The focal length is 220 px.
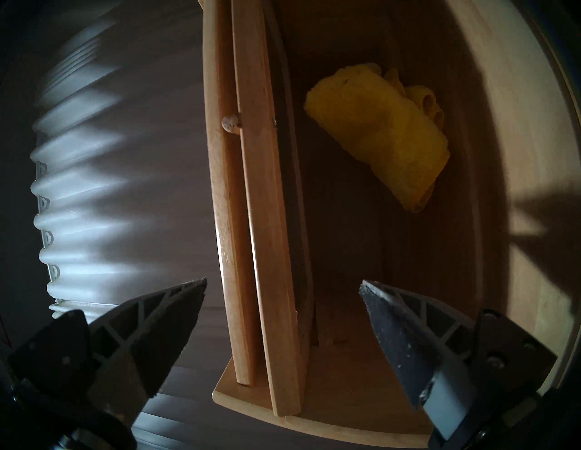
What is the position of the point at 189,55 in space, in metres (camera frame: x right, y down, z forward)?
(-0.468, -0.808, 0.927)

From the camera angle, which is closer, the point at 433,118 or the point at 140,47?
the point at 433,118

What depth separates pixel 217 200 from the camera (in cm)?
16.3

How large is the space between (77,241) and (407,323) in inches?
69.47

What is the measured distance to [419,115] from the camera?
0.181 m

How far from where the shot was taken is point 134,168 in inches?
41.07

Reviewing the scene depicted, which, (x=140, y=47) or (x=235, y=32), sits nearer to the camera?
(x=235, y=32)

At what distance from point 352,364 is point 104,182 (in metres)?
1.451

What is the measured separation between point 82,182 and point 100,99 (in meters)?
0.498

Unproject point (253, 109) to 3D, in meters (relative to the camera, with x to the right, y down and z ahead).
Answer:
(-0.020, -0.067, 0.126)

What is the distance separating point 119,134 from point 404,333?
143.2cm

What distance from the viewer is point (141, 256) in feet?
3.587

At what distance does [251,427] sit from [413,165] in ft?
4.975

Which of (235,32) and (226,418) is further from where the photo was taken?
(226,418)

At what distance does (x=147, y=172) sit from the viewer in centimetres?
103.3

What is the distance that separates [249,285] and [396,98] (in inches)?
8.09

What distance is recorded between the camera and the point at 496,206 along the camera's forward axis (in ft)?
0.475

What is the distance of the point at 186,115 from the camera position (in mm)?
966

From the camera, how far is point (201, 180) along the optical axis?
3.269ft

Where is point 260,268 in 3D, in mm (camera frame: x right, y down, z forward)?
(-16, 27, 131)

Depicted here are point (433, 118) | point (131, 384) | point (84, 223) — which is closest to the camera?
point (131, 384)

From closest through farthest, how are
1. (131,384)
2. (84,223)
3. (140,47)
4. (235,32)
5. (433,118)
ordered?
(131,384) < (235,32) < (433,118) < (140,47) < (84,223)

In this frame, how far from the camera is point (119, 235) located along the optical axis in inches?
43.59
